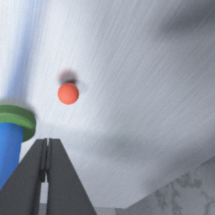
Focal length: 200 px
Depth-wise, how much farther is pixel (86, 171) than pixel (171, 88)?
18.8 cm
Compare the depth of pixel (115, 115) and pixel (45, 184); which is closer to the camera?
pixel (115, 115)
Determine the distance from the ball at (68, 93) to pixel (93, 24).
9.2 cm
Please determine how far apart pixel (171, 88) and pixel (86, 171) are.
30.8 cm
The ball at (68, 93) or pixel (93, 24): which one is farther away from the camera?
the ball at (68, 93)
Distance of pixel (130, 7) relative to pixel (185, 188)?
68.1 cm
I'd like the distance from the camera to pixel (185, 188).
73.9 cm
